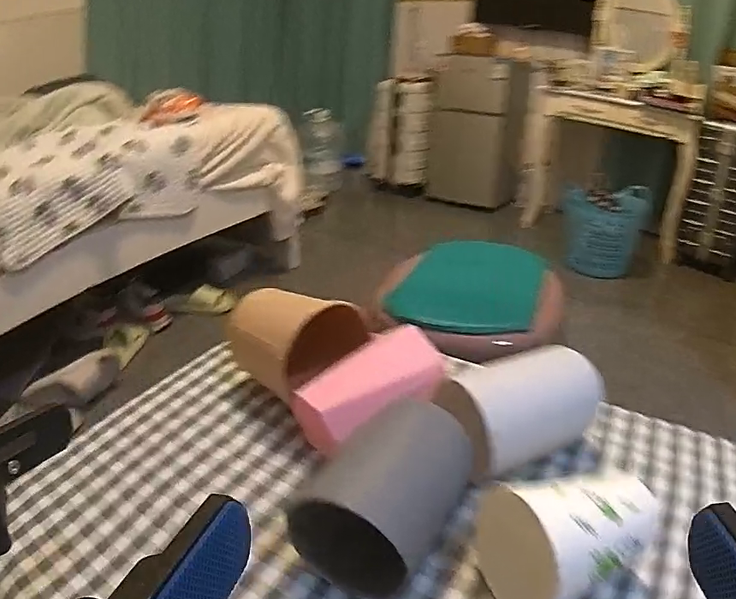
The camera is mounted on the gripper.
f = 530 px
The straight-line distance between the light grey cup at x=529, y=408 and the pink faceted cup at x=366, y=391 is 0.1 meters.
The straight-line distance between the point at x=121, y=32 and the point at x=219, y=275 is 1.8 meters.
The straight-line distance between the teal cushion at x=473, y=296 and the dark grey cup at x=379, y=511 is 0.5 meters.
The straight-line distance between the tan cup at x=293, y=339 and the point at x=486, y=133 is 2.4 meters.
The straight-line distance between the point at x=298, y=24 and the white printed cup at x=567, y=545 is 3.9 meters.
